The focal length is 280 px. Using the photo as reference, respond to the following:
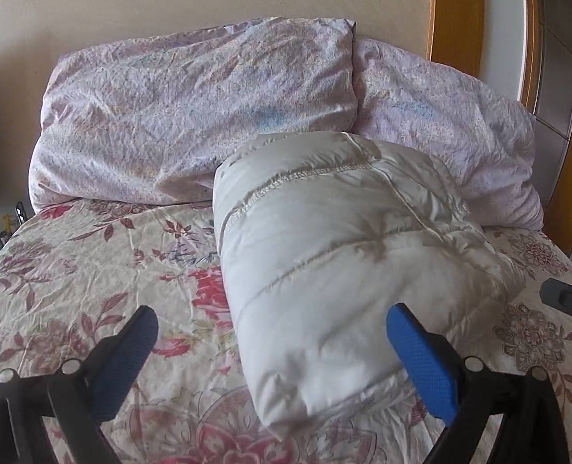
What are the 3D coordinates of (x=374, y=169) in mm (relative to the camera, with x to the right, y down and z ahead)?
(89, -62, 261)

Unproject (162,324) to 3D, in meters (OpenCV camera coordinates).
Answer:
(-0.117, 0.088, 0.231)

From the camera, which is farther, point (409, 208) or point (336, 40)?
point (336, 40)

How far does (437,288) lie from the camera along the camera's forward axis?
15.5cm

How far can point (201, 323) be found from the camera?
0.783ft

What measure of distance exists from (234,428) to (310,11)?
658mm

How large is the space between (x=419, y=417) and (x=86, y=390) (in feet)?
0.759

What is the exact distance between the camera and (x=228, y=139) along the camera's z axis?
1.319 ft

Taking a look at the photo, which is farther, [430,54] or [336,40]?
[430,54]

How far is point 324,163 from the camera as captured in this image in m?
0.251

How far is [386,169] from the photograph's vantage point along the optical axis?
0.265 meters

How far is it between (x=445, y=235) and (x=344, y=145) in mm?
142

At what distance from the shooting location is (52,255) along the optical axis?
0.277 meters

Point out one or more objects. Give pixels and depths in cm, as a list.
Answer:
- lilac pillows (186,119): 38.7 cm

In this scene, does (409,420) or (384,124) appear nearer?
(409,420)

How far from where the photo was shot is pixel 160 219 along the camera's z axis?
37.6 cm

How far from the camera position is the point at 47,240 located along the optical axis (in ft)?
0.981

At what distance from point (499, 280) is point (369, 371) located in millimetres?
149
